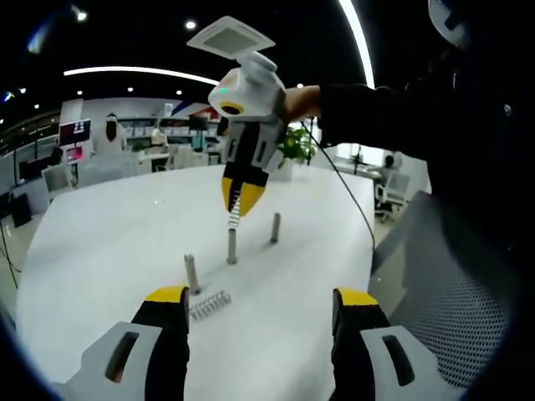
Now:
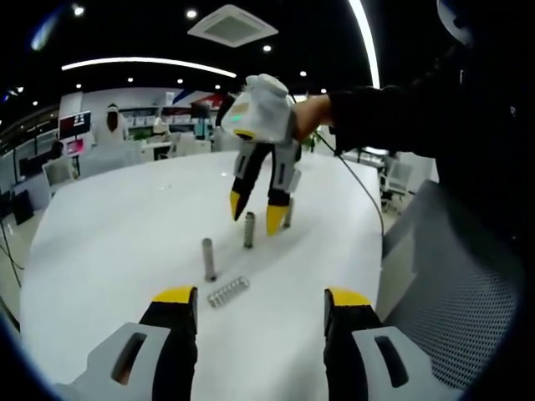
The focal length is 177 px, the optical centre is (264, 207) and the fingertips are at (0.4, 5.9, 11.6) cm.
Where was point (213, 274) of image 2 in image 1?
[197, 288]
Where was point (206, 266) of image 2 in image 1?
[189, 280]
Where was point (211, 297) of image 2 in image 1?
[194, 310]
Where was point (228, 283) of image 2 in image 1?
[210, 297]
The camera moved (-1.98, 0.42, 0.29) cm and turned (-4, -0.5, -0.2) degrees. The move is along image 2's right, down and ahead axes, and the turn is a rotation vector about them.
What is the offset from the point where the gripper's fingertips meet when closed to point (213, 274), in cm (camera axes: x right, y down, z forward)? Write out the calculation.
Match in image 1: (197, 288)
Lens distortion: too large to triangulate
Depth by eye ≈ 19.8 cm
Right of the camera ≈ -6.2 cm
Down from the camera ≈ 8.2 cm
From the fingertips = (right, down, depth) - fingertips = (-6.2, 8.2, 19.8) - (0.4, 5.9, 11.6) = (-6.6, 2.3, 8.2) cm
Between the fingers? no
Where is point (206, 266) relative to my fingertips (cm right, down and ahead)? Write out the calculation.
Match in image 1: (189, 280)
Lens distortion: too large to triangulate
Depth by eye ≈ 19.0 cm
Right of the camera ≈ -6.9 cm
Down from the camera ≈ 7.0 cm
From the fingertips = (right, down, depth) - fingertips = (-6.9, 7.0, 19.0) - (0.4, 5.9, 11.6) = (-7.3, 1.1, 7.4) cm
Between the fingers? no
